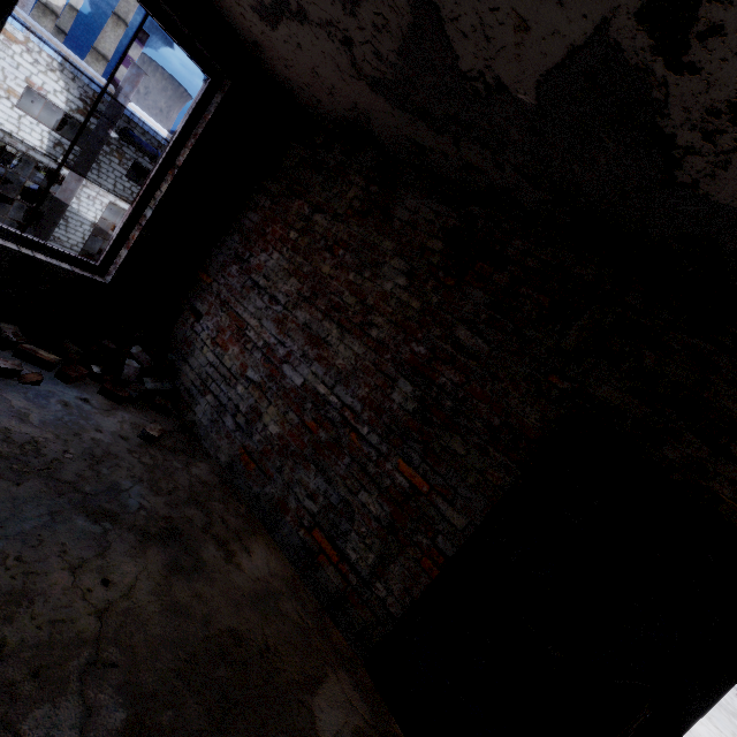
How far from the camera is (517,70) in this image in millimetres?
1639

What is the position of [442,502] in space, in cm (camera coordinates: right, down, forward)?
(51, 91, 251)

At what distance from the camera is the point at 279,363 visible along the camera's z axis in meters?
3.37

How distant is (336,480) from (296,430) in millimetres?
570

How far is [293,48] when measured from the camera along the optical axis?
2.75 m

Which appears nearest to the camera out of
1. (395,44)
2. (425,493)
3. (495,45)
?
(495,45)

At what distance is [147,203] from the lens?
352 cm

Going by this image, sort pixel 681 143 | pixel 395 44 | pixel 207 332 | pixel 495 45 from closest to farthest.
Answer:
1. pixel 681 143
2. pixel 495 45
3. pixel 395 44
4. pixel 207 332

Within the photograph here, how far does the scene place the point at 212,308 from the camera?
390 centimetres

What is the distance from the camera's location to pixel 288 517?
3012 millimetres

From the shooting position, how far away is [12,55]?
1459 cm

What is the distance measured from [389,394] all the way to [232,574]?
1648 millimetres

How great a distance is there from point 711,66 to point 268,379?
316 cm

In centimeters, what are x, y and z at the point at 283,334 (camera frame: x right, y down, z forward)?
(-78, -31, 341)

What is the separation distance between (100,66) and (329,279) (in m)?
85.3

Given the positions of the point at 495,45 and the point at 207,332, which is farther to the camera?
the point at 207,332

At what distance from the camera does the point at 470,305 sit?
269 centimetres

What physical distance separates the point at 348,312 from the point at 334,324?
0.16m

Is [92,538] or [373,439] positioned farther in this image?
[373,439]

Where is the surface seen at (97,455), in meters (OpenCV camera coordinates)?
(-1.94, 0.62, 2.63)

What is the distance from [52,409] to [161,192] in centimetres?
213

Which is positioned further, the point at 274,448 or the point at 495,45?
the point at 274,448

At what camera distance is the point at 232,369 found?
361cm
